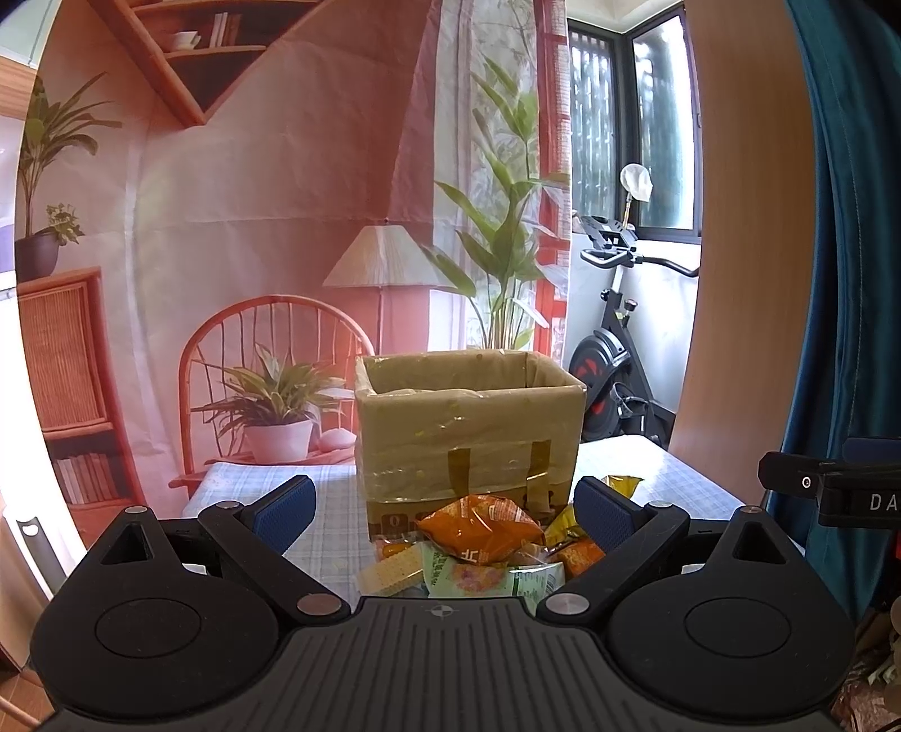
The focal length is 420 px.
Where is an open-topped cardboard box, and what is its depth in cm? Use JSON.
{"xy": [471, 434], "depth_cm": 50.0}
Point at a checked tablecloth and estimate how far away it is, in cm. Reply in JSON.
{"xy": [333, 507], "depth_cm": 61.2}
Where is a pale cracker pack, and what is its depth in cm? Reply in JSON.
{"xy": [392, 572], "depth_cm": 44.7}
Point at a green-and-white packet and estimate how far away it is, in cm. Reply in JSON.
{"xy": [490, 577], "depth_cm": 36.3}
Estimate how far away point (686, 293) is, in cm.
149.1
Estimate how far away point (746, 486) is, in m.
0.628
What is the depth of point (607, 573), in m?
0.067
